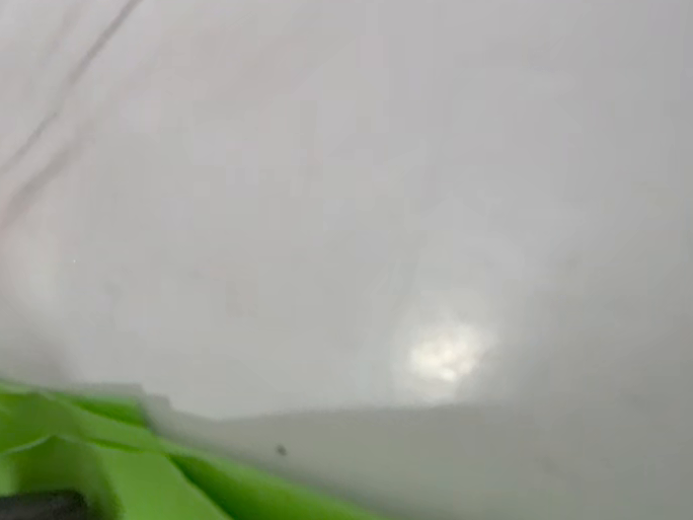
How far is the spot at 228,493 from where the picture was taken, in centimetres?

8.2 cm

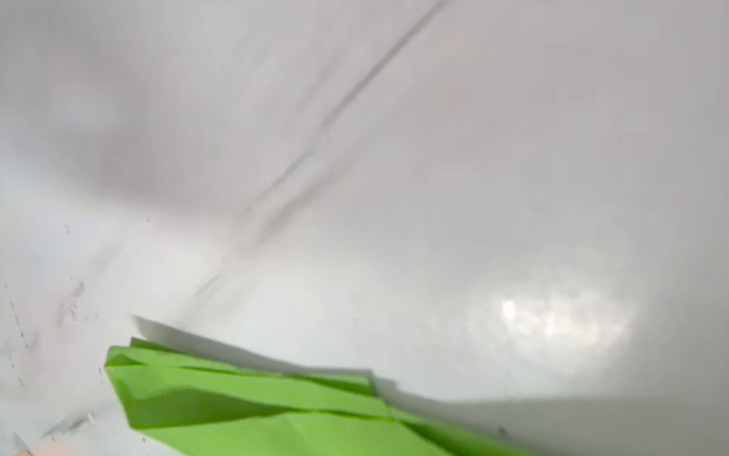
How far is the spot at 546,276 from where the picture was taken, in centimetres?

6.0 cm

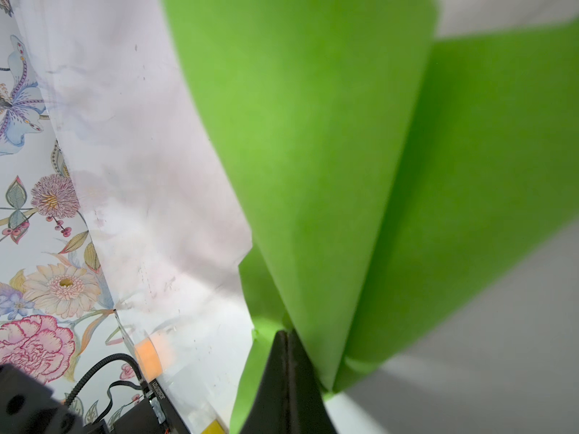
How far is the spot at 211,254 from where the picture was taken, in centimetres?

12.7 cm

